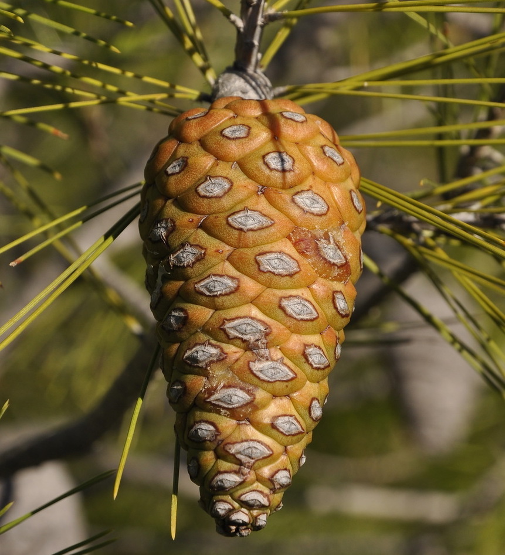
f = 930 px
Calculate the distance from point (346, 190) to the yellow-green pine needle at (135, 421).
A) 243 millimetres
B) 70 millimetres
C) 106 millimetres
D) 161 millimetres
Answer: B
Please compare point (187, 42) and the yellow-green pine needle at (135, 421) and say which is nearer to the camera.
A) the yellow-green pine needle at (135, 421)
B) point (187, 42)
Answer: A
I want to know how far point (207, 357) is from the camera.
A) 318 millimetres
B) 515 millimetres
C) 197 millimetres
D) 835 millimetres
Answer: C
Check whether the distance from the camera to point (346, 190) exceeds 410 millimetres.
A) No
B) Yes
Answer: A
what depth is point (261, 255) at
A) 199 millimetres
B) 420 millimetres
C) 45 millimetres
D) 95 millimetres
Answer: A
how far apart point (261, 255) and point (187, 42)
A) 138 millimetres
B) 78 millimetres
Answer: B
